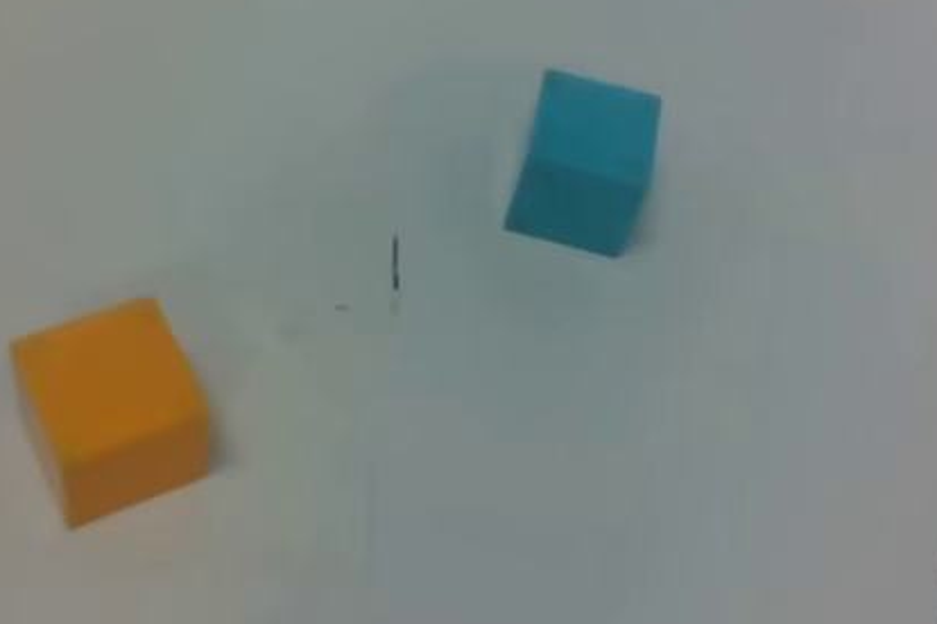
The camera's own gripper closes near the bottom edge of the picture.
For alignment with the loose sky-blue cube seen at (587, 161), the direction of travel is right.
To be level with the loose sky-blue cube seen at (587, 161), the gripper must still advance 0.315m.
